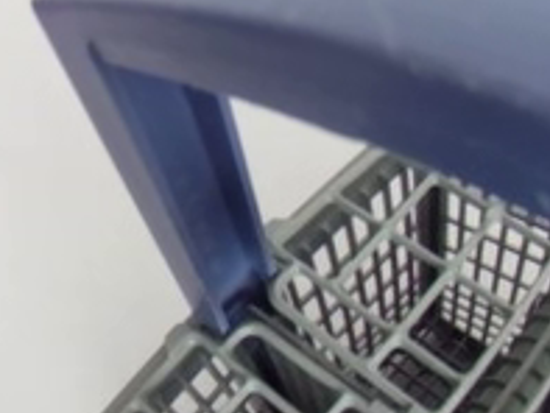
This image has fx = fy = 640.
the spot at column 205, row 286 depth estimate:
11.5 centimetres
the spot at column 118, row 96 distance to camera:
7.1 centimetres
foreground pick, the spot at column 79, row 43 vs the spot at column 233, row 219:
the spot at column 79, row 43
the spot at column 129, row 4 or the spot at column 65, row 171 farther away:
the spot at column 65, row 171
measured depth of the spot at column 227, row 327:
12.9 centimetres
